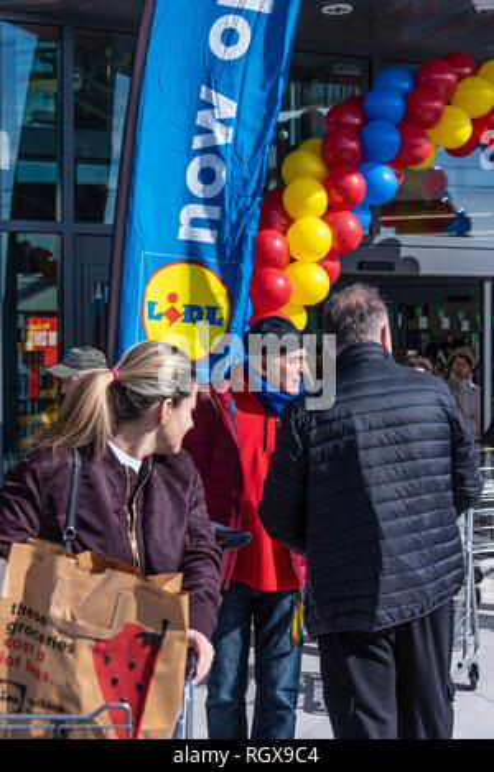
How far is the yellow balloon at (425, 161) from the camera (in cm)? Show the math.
Edges: (436, 146), (412, 170)
True size ≈ 23.4 cm
Size in pixels = sqrt((436 - 412)^2 + (170 - 146)^2) = 34 px
Focal length ≈ 930 px
Depth = focal length * true size / size in pixels = 930 * 23.4 / 34 = 640.1 cm
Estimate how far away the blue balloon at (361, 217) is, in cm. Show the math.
Edges: (354, 208), (366, 232)
True size ≈ 17.4 cm
Size in pixels = sqrt((366 - 354)^2 + (232 - 208)^2) = 27 px
Depth = focal length * true size / size in pixels = 930 * 17.4 / 27 = 599.3 cm
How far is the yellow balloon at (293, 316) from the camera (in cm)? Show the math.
Edges: (284, 306), (305, 327)
True size ≈ 19.0 cm
Size in pixels = sqrt((305 - 284)^2 + (327 - 306)^2) = 30 px
Depth = focal length * true size / size in pixels = 930 * 19.0 / 30 = 589.0 cm
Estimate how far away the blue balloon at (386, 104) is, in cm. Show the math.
Edges: (362, 106), (405, 106)
True size ≈ 27.2 cm
Size in pixels = 405 - 362 = 43 px
Depth = focal length * true size / size in pixels = 930 * 27.2 / 43 = 588.3 cm
